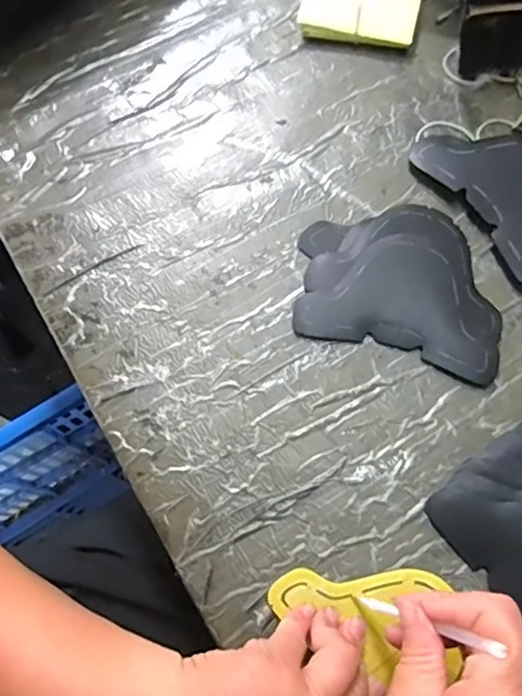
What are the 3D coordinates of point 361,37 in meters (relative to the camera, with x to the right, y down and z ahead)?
(0.081, -0.247, 0.462)

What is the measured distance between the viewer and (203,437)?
358mm

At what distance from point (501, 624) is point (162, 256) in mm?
302

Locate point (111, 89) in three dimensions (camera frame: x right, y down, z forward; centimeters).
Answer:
(-11.7, -20.2, 45.4)

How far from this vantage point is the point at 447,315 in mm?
382

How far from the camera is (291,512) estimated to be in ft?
1.13

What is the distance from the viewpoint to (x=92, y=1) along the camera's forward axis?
1.562 ft

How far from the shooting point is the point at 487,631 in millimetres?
235

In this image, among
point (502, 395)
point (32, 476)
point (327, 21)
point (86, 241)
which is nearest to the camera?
point (502, 395)

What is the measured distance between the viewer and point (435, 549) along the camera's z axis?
33.6cm

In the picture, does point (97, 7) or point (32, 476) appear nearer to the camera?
point (97, 7)

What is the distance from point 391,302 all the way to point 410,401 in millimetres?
69

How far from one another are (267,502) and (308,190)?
0.746 feet

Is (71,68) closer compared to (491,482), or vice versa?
(491,482)

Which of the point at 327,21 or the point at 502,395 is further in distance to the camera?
the point at 327,21

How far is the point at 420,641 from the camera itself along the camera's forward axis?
0.26 metres

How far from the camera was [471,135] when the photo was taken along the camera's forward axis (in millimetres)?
435

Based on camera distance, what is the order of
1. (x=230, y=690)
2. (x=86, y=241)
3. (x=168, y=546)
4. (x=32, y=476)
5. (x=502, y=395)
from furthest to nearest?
(x=32, y=476)
(x=86, y=241)
(x=502, y=395)
(x=168, y=546)
(x=230, y=690)

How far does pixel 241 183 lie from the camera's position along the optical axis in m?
0.43

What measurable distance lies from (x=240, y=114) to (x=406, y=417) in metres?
0.27

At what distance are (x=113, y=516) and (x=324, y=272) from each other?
0.781 feet

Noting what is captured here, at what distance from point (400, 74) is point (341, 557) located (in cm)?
37.0

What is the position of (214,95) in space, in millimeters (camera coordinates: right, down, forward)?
(-36, -198, 454)
